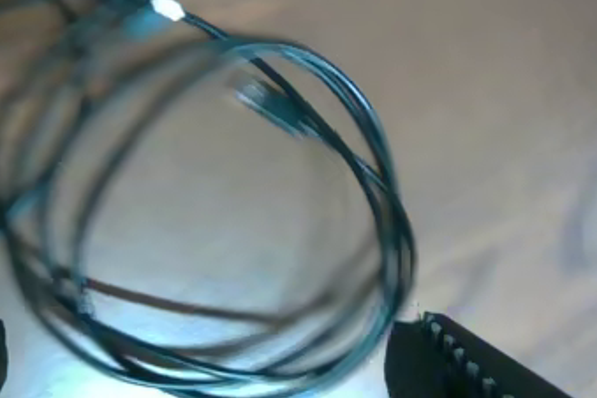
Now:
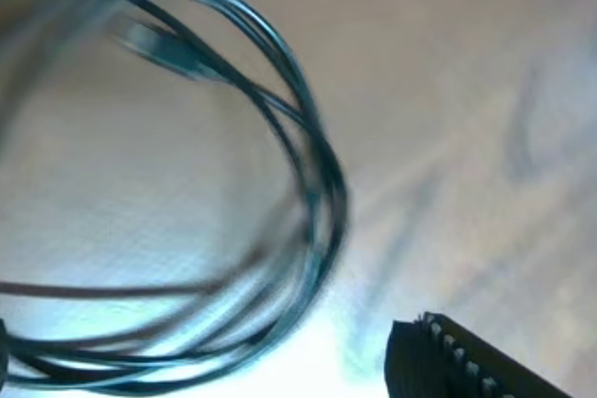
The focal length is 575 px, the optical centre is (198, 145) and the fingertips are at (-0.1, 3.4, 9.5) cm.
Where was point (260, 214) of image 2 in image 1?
[334, 263]
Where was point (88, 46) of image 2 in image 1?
[209, 93]
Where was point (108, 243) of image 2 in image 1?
[199, 266]
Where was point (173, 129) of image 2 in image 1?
[270, 175]
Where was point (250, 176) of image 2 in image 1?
[329, 228]
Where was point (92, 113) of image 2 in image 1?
[204, 151]
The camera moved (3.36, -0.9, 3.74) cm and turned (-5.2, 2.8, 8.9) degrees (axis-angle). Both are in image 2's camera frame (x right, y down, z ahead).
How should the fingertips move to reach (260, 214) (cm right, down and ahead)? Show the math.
Match in image 1: (334, 263)
Lens distortion: small
Corrected for the turn = (334, 263) rotated by (5.2, -2.8, -8.9) degrees = (315, 189)
Shift in x = 315 - 260 = 55 px
Pixels from centre = 315 - 198 = 117 px
Depth = (focal length * move right - pixels from centre * move ahead) / shift = (575 * 3.36 - 117 * 3.74) / 55 = (1932 - 437.58) / 55 = 1494.42 / 55 = 27.2 cm
Right of the camera = (x - centre x) * depth / focal length = (260 - 198) * 27.2 / 575 = 2.9 cm
Down from the camera = (y - centre y) * depth / focal length = (214 - 145) * 27.2 / 575 = 3.3 cm
Offset = (right, down, depth) - fingertips = (2.9, 3.3, 27.2) - (-0.1, 3.4, 9.5) = (3.0, -0.1, 17.7) cm
Would closing now pinch that exact spot? no
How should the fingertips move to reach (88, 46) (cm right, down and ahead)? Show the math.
Match in image 1: (209, 93)
Lens distortion: small
Corrected for the turn = (209, 93) rotated by (5.2, -2.8, -8.9) degrees = (169, 41)
Shift in x = 169 - 88 = 81 px
Pixels from centre = 169 - 198 = -29 px
Depth = (focal length * move right - pixels from centre * move ahead) / shift = (575 * 3.36 - (-29) * 3.74) / 81 = (1932 - (-108.46)) / 81 = 2040.46 / 81 = 25.2 cm
Right of the camera = (x - centre x) * depth / focal length = (88 - 198) * 25.2 / 575 = -4.8 cm
Down from the camera = (y - centre y) * depth / focal length = (46 - 145) * 25.2 / 575 = -4.3 cm
Offset = (right, down, depth) - fingertips = (-4.8, -4.3, 25.2) - (-0.1, 3.4, 9.5) = (-4.7, -7.7, 15.7) cm
Would closing now pinch that exact spot? no
